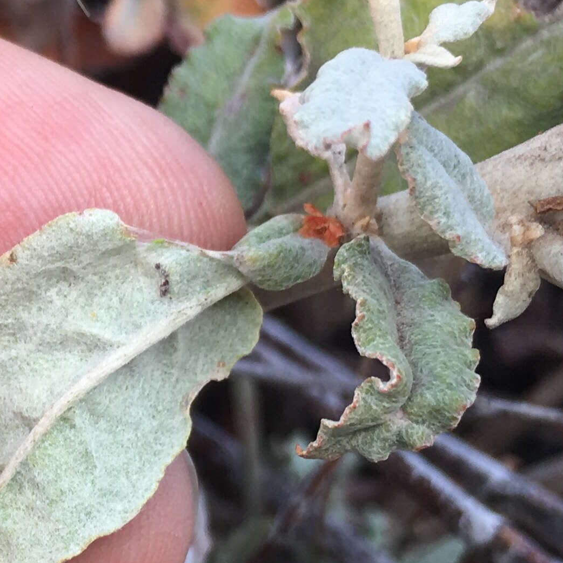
Query: Hey, how wide's the small curled leaf located at (406, 350)?
Result: Around 7 millimeters
